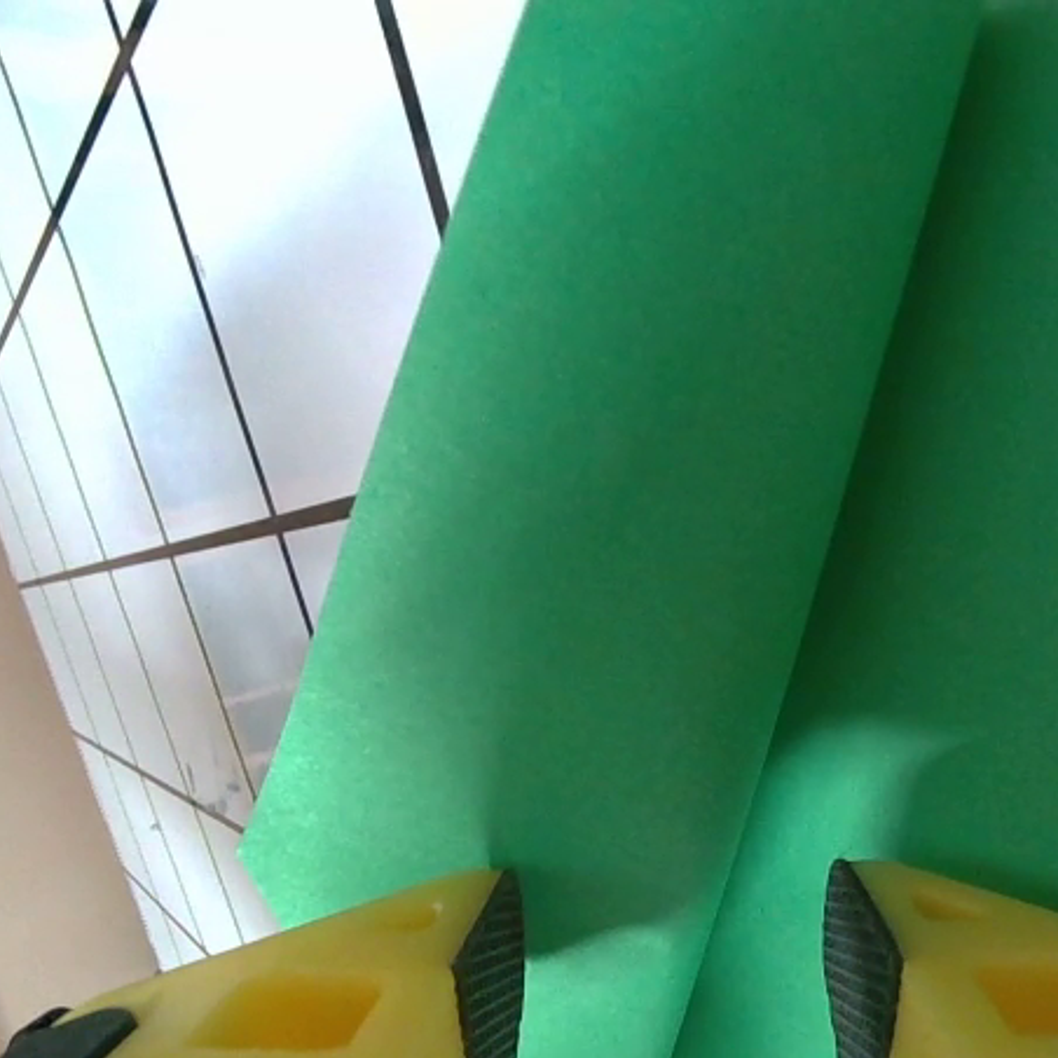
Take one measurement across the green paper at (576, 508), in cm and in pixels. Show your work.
Physical span ≈ 4.0 cm
Edges: (378, 446), (813, 583)
Span in the image = √((813 - 378)² + (583 - 446)²) = 456 px
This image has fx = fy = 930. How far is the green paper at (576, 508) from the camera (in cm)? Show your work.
Distance from the camera = focal length · physical span / span in the image = 930 · 4.0 / 456 = 8.2 cm
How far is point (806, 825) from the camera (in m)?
0.102
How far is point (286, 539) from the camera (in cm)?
20.2
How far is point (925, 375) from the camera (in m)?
0.078
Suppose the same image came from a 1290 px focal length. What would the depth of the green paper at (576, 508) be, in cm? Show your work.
Distance from the camera = focal length · physical span / span in the image = 1290 · 4.0 / 456 = 11.3 cm
